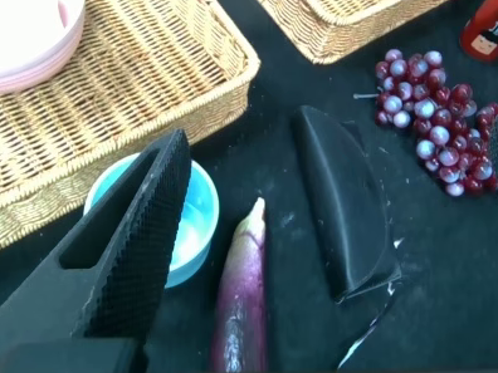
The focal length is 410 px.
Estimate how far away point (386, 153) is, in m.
0.427
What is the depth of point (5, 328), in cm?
6.5
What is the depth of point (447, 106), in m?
0.416
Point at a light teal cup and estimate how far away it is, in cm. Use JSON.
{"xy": [201, 204], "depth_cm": 27.7}
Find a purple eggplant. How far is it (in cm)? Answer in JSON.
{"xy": [240, 334], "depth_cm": 28.1}
